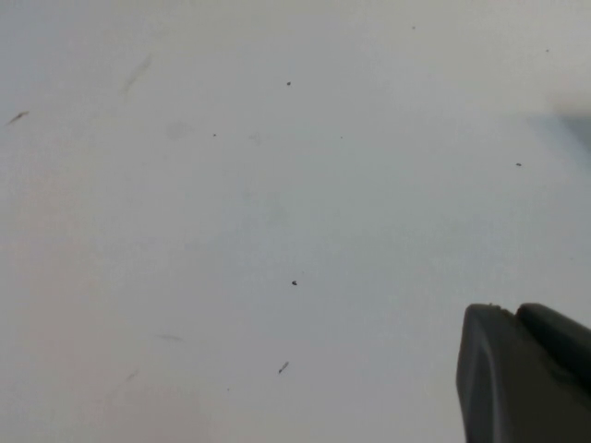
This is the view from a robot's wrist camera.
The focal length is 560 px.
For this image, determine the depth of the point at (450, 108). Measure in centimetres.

40.3

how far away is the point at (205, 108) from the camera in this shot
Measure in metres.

0.427

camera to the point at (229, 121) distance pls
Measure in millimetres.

413

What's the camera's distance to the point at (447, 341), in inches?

11.0

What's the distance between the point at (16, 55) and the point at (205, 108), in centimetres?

21.1

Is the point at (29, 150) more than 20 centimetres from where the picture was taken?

Yes

